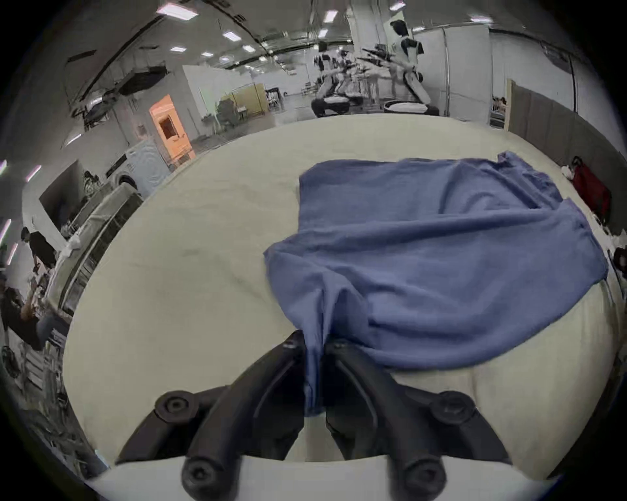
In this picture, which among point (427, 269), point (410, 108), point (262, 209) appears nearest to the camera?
point (427, 269)

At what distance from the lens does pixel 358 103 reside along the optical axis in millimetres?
3372

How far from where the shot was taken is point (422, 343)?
10.6 cm

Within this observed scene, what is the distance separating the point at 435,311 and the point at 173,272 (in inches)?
12.08

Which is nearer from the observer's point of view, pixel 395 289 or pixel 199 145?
pixel 395 289

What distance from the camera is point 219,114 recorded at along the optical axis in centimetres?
454.0

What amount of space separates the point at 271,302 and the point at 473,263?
0.19m

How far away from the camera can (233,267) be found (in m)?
0.20

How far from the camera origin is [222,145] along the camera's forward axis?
29.71 inches

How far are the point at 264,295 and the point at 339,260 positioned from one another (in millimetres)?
77

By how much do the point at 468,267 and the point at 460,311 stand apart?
0.04 metres

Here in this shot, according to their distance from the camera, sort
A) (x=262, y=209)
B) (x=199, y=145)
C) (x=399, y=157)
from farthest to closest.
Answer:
(x=199, y=145) > (x=399, y=157) > (x=262, y=209)

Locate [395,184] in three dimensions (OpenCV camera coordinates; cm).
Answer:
(10.8, -8.9, 22.1)

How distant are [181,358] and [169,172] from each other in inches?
111.95

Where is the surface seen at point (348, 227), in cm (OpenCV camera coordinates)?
(3.3, -2.3, 17.5)

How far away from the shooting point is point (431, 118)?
1.956 ft

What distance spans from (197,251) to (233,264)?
8.2cm

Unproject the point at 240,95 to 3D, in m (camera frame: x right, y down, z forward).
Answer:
(-2.662, -5.671, 4.802)

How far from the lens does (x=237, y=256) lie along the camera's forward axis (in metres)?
0.21

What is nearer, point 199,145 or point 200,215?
point 200,215

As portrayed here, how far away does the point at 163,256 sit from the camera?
0.810 ft

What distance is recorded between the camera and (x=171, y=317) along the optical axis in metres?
0.17
